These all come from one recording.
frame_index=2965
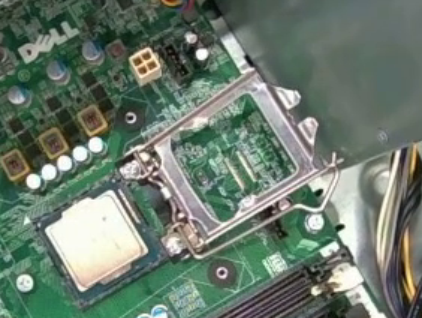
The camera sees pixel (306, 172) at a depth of 0.23 meters.
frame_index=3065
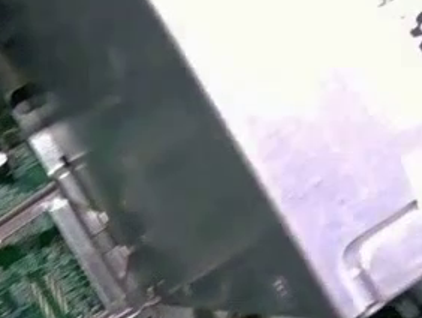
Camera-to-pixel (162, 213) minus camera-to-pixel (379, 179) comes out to 0.05 meters.
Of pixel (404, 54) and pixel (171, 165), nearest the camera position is pixel (404, 54).
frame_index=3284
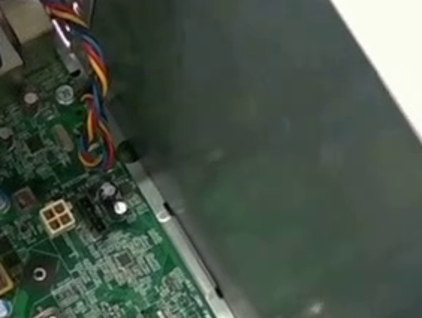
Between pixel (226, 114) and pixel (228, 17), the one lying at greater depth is pixel (226, 114).
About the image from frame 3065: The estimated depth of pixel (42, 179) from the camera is 0.20 meters.
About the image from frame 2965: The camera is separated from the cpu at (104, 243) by 0.24 meters.
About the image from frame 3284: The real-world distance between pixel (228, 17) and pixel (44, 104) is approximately 0.12 meters.
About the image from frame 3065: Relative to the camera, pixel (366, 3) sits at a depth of 0.08 meters.
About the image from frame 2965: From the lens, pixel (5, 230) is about 0.24 meters away.
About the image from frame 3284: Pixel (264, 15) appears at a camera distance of 0.12 meters.
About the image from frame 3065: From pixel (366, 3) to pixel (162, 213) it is 0.06 meters.
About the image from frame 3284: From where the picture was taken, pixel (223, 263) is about 0.22 meters away.
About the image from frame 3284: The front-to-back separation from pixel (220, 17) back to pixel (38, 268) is 0.08 meters.
